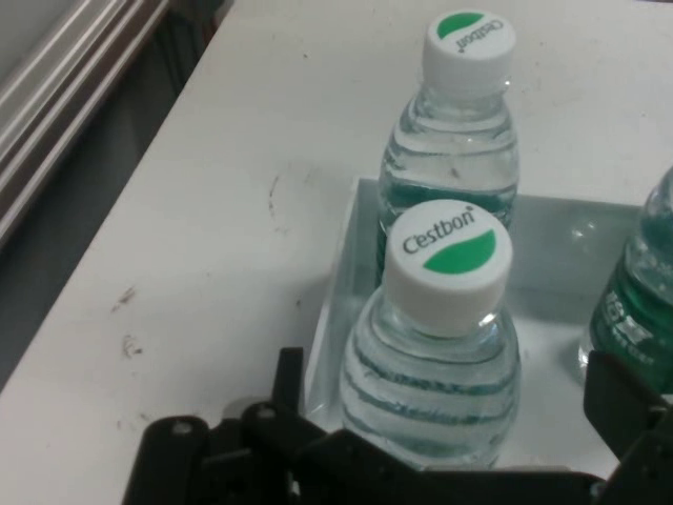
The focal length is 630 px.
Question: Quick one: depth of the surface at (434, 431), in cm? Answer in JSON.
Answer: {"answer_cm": 21.1}

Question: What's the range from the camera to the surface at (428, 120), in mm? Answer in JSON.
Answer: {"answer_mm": 245}

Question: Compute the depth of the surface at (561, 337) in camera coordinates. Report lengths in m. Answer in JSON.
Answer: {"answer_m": 0.363}

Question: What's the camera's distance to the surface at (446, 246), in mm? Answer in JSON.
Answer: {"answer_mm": 176}

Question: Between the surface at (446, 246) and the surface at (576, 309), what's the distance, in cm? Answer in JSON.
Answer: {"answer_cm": 22.9}

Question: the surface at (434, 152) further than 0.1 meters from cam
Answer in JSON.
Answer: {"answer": true}

